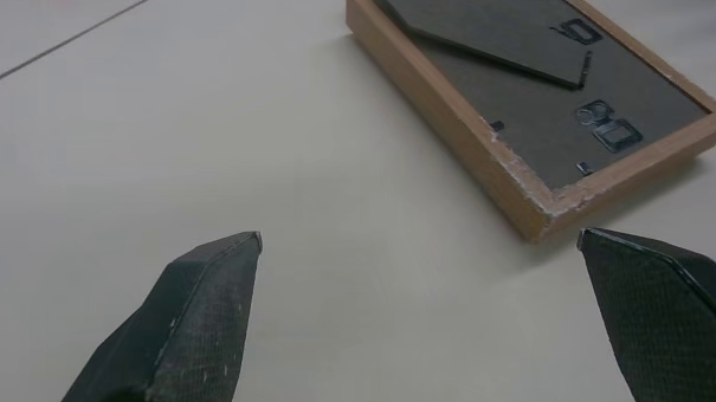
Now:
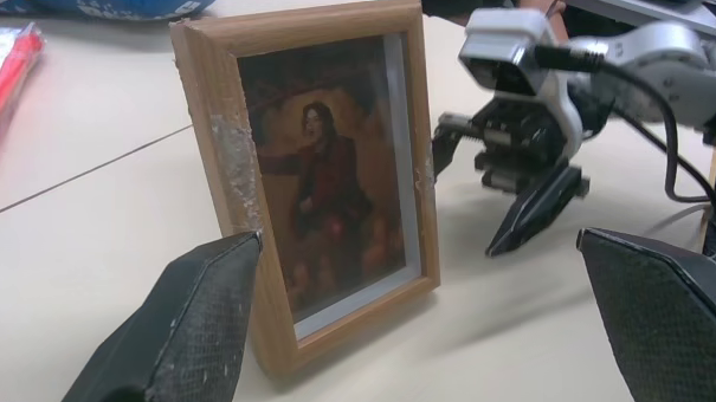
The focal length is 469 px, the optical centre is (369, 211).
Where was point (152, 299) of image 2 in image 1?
on the gripper
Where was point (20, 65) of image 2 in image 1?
out of view
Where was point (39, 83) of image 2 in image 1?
out of view
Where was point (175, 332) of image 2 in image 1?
on the gripper
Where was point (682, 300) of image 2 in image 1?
on the gripper
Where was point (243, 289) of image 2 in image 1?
on the gripper
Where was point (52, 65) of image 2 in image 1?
out of view
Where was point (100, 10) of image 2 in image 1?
out of view
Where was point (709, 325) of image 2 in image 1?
on the gripper
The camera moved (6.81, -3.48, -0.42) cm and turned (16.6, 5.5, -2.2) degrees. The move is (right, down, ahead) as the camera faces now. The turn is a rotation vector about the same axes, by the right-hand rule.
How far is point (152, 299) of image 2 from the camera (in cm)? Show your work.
Match in image 1: it moves with the camera, so can't triangulate
Depth ~ 6.7 cm
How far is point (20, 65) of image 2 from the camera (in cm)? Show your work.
Match in image 1: out of view, so can't triangulate
Depth ~ 40.9 cm
